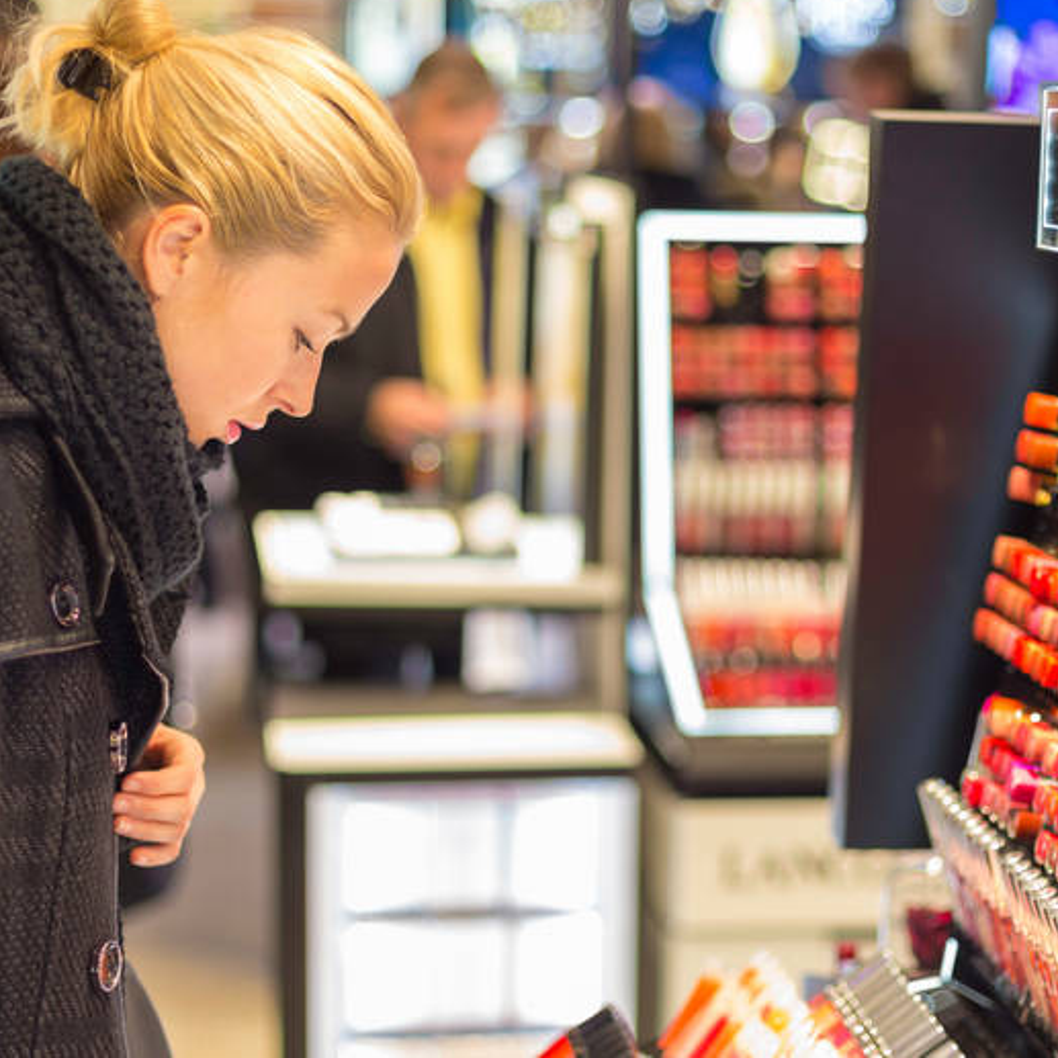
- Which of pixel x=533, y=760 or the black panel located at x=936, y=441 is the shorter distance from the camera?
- the black panel located at x=936, y=441
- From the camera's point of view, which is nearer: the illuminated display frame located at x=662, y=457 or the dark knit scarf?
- the dark knit scarf
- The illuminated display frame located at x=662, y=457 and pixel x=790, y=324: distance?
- 0.8 ft
